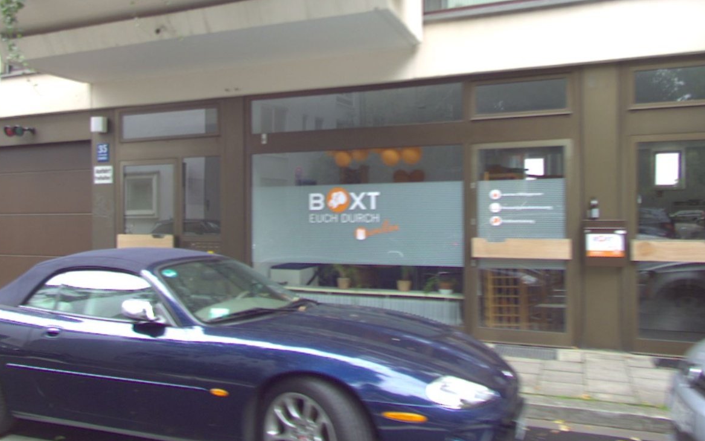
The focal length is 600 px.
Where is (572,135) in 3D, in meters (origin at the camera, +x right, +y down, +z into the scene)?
(2.19, -0.83, 6.17)

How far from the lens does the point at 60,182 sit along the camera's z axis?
8715mm

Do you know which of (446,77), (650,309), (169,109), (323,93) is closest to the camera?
(650,309)

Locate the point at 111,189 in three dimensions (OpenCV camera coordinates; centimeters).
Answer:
(-335, -42, 815)

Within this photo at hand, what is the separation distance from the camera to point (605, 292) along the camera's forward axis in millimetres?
6083

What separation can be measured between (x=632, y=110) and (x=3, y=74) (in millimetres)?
8485

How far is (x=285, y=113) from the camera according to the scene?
27.8 ft

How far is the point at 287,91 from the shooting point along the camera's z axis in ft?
23.4

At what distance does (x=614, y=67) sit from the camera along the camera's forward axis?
6.05m

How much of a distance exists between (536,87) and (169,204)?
5.57m

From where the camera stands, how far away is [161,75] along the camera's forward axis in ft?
25.2

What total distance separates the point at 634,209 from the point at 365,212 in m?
2.72

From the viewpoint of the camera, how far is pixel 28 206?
8922mm

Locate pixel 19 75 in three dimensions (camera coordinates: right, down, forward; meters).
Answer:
(-4.95, -2.09, 8.59)

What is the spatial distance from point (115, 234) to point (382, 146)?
156 inches

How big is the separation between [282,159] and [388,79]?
89.9 inches

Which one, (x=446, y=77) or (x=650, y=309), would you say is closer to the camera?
(x=650, y=309)

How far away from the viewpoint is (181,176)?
952 centimetres

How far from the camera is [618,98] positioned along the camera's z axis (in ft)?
19.8

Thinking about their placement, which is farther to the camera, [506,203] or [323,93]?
[323,93]

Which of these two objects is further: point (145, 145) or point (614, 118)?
point (145, 145)

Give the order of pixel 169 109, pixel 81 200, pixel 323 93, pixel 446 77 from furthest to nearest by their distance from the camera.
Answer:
pixel 81 200 → pixel 169 109 → pixel 323 93 → pixel 446 77

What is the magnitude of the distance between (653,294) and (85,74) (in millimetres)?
6976
